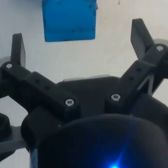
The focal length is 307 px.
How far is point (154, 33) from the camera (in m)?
0.407
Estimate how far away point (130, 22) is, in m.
0.398
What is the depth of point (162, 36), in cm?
40.9
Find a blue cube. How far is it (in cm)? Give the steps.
Pixel: (69, 7)
Edges: (42, 9), (96, 6)
Size in pixels = √((96 - 42)² + (9 - 6)²) = 54 px
Physical size ≈ 4.9 cm
Distance = focal length × physical size / size in pixels = 307 × 4.9 / 54 = 27.9 cm
